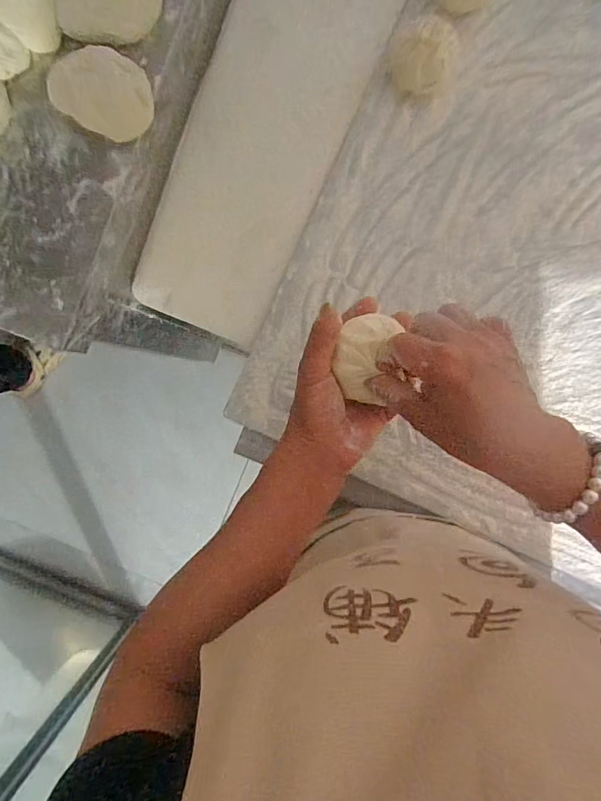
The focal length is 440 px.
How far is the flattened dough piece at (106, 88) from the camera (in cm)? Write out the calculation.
Edges: (47, 93), (152, 93)
Actual size ~ 9.1 cm
Size in the image = 152 - 47 = 105 px
Distance = focal length * actual size / size in the image = 440 * 9.1 / 105 = 38.1 cm
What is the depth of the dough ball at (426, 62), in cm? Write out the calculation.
Edges: (426, 14), (426, 101)
Actual size ~ 8.8 cm
Size in the image = 101 - 14 = 87 px
Distance = focal length * actual size / size in the image = 440 * 8.8 / 87 = 44.5 cm
